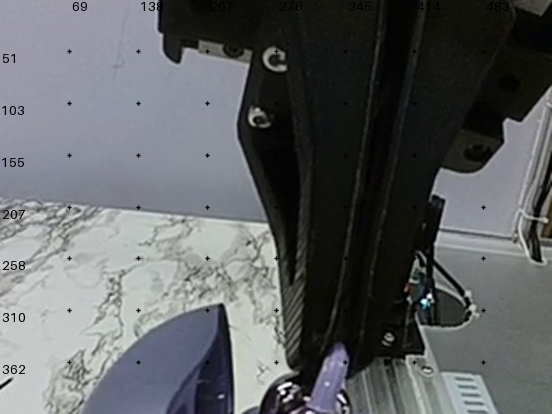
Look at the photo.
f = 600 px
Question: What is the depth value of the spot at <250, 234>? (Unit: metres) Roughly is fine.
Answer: 0.70

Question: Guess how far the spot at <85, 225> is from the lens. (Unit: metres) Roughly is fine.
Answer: 0.68

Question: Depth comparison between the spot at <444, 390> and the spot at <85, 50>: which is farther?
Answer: spot at <85, 50>

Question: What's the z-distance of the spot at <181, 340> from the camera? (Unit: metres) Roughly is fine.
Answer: 0.09

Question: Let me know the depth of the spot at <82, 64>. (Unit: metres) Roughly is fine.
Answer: 0.73

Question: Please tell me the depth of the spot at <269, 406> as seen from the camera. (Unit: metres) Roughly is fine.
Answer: 0.10

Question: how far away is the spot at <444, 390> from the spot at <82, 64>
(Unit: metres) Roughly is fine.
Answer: 0.57

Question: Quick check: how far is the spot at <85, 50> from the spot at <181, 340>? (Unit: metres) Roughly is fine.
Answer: 0.70

